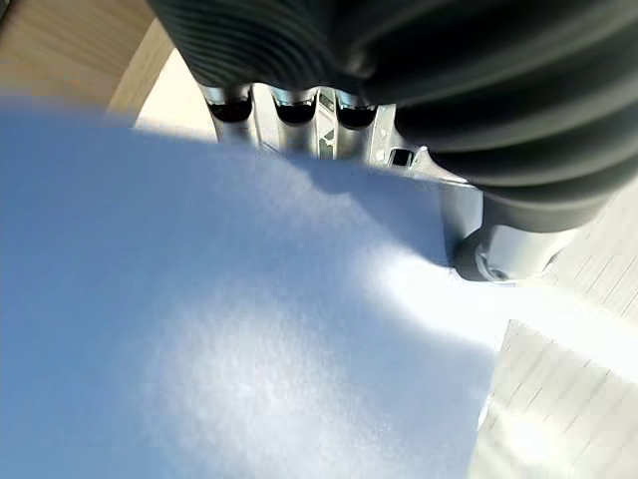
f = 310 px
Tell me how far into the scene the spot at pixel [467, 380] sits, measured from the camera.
6.1 in
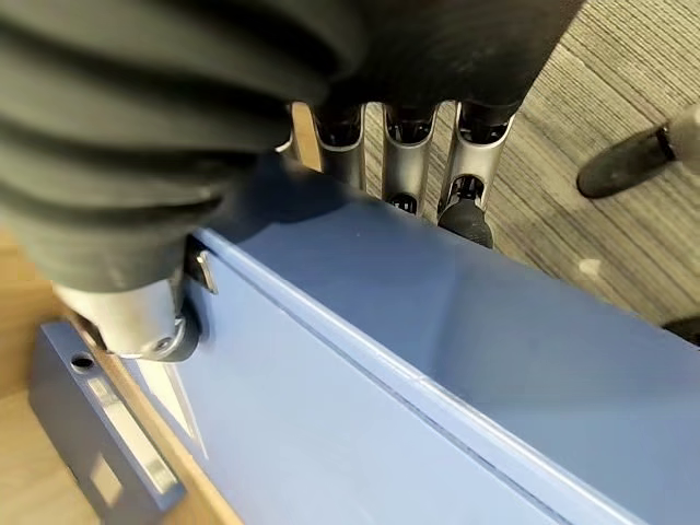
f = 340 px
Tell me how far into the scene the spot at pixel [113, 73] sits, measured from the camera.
1.9 in
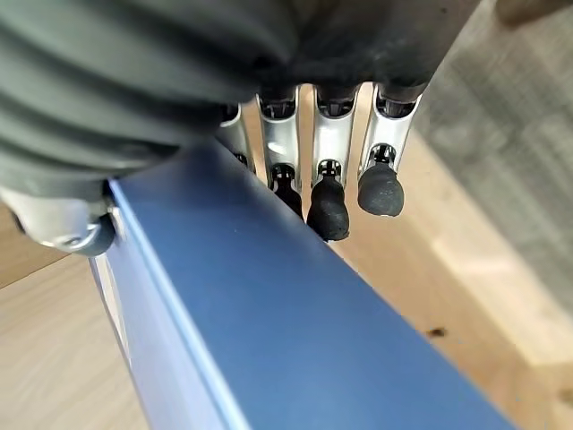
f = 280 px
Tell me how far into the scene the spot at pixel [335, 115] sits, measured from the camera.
4.9 in
